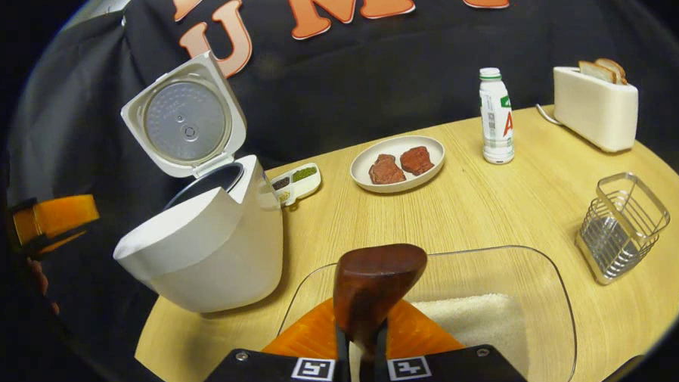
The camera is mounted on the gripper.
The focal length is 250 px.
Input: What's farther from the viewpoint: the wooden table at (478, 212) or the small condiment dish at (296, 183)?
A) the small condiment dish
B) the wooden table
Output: A
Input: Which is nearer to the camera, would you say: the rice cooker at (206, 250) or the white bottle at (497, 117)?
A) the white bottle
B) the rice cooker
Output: B
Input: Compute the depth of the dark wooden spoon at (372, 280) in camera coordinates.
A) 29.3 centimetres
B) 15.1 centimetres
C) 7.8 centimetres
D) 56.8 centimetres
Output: C
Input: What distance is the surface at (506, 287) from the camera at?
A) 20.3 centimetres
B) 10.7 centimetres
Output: A
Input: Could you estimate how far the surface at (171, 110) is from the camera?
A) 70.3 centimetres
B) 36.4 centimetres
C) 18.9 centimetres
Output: B
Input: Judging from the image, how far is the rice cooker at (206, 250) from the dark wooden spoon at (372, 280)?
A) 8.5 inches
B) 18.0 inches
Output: A
